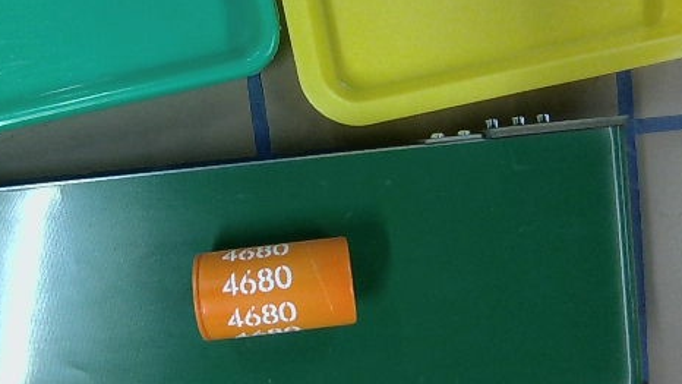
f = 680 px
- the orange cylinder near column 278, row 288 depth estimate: 34 cm
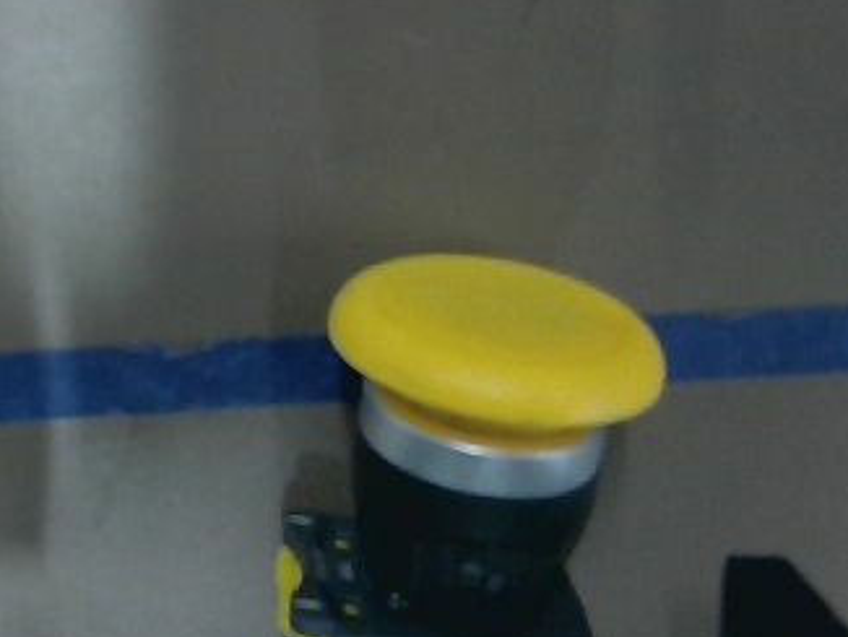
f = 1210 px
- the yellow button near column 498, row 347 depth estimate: 14 cm
